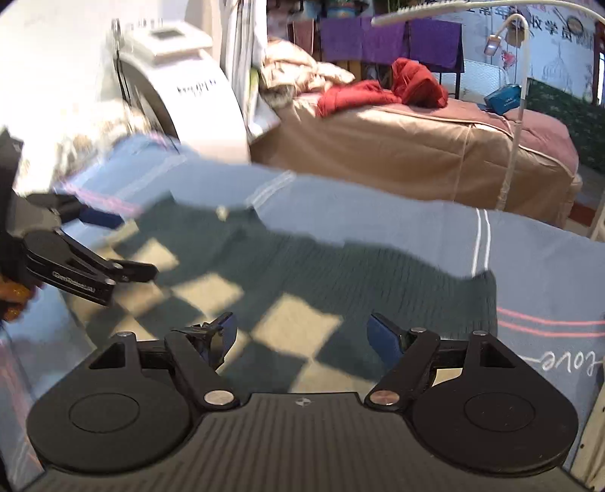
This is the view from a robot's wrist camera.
closest to lens, the spot at x=114, y=242 or the white machine located at x=182, y=95: the spot at x=114, y=242
the red garment located at x=378, y=91 camera distance: 1036 mm
the spot at x=166, y=201 vs the tan-covered bed located at x=416, y=151 nearer camera: the spot at x=166, y=201
